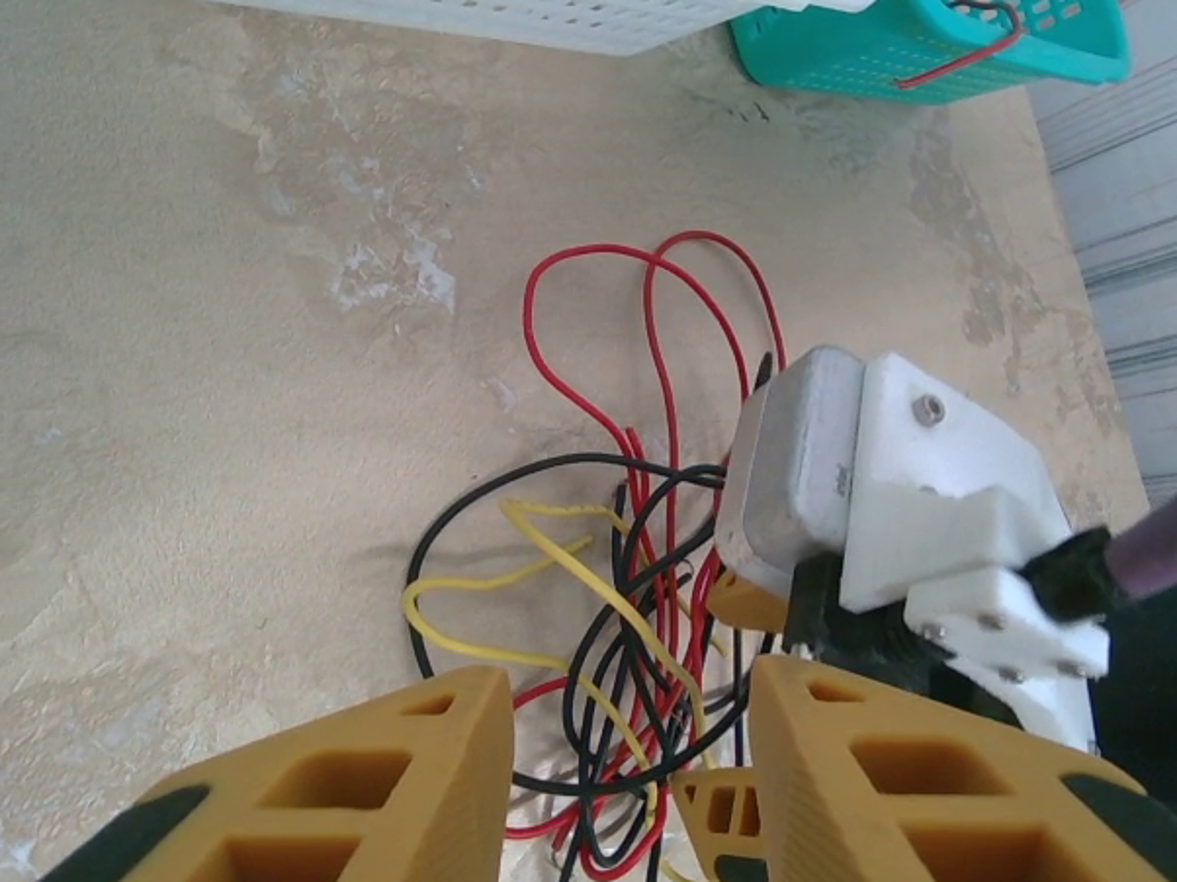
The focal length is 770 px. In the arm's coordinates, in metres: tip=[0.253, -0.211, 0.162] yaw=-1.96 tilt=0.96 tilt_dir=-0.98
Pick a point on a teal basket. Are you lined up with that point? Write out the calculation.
Teal basket: at (828, 51)
Going straight down, the gripper lands at: (286, 663)
Error right in the picture ≈ 0.183 m
Error up in the picture ≈ 0.259 m
Picture right, in the arm's axes = (cos(yaw), sin(yaw)) = (cos(-1.96), sin(-1.96)) = (-0.379, -0.925)
Picture up, in the arm's axes = (-sin(yaw), cos(yaw)) = (0.925, -0.379)
Move = error right × picture right + error up × picture up = 0.183 × (-0.379, -0.925) + 0.259 × (0.925, -0.379) = (0.170, -0.267) m
Goal = tip + move = (0.253, -0.211) + (0.170, -0.267) = (0.423, -0.478) m
Distance to move = √(0.170² + (-0.267)²) = 0.317 m
Lined up (within 0.02 m)? 0.317 ≥ 0.02, so no
